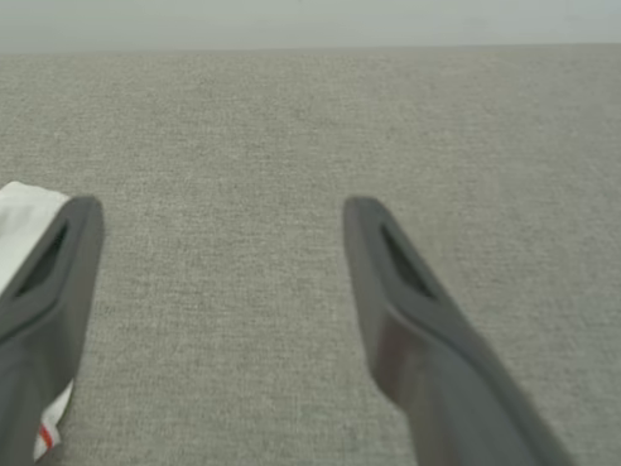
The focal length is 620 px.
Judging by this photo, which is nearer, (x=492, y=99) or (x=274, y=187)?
(x=274, y=187)

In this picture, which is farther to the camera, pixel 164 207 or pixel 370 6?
pixel 370 6

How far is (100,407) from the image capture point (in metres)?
0.203

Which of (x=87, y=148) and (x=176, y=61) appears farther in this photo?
(x=176, y=61)

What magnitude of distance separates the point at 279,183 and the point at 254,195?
0.014 metres

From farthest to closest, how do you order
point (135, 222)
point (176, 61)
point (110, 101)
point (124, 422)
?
point (176, 61)
point (110, 101)
point (135, 222)
point (124, 422)

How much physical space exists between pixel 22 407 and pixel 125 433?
0.136 m

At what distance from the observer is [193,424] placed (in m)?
0.202

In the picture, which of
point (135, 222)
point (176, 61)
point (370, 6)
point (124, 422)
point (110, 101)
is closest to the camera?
point (124, 422)

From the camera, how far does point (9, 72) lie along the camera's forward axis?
37.2 centimetres

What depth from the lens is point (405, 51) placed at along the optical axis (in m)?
0.410

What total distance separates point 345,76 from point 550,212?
14.9cm

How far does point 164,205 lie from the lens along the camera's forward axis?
272 millimetres

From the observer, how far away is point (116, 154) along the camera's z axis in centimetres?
29.8

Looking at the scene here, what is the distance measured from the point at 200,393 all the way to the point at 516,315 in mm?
119

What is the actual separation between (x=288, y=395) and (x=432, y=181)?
0.427ft

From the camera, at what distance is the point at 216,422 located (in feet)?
0.665

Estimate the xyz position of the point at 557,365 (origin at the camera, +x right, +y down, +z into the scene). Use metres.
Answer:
(0.083, 0.045, 0.229)

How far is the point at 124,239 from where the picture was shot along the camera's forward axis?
25.6 centimetres

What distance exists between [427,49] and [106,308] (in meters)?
0.280

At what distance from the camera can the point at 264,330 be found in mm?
228

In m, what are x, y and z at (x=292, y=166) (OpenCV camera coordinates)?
(-0.009, -0.032, 0.297)

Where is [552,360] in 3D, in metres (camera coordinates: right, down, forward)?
(0.082, 0.043, 0.230)
